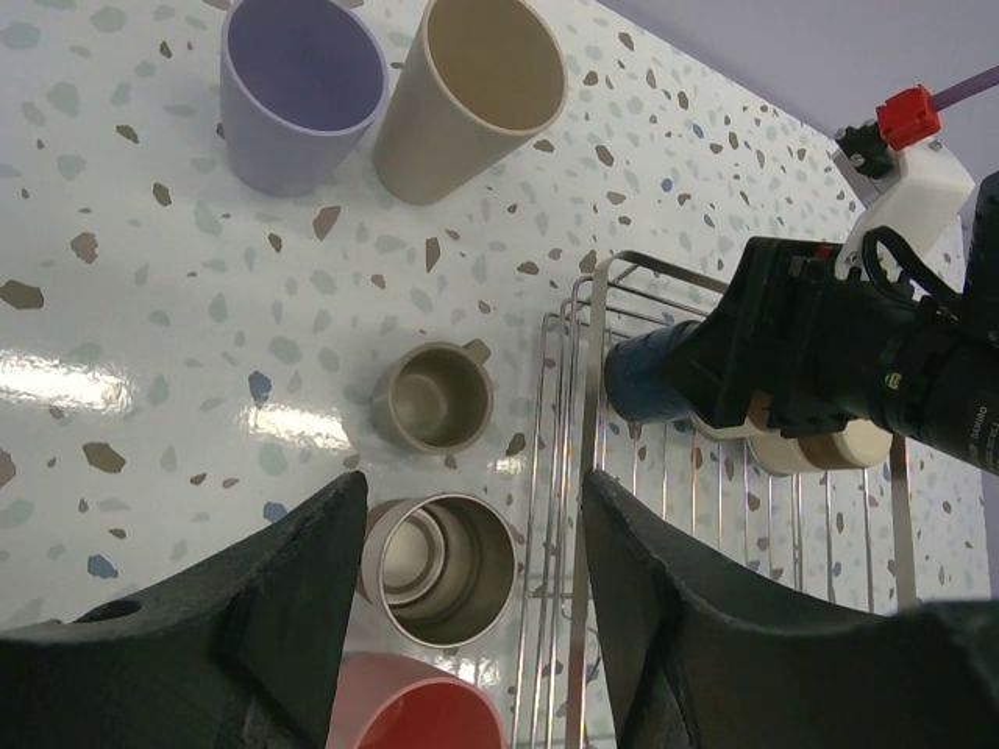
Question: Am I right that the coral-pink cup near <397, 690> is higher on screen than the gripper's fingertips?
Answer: no

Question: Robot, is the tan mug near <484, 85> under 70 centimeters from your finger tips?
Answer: yes

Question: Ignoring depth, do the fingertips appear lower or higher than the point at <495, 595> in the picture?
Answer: higher

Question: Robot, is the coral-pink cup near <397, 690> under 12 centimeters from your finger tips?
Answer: no

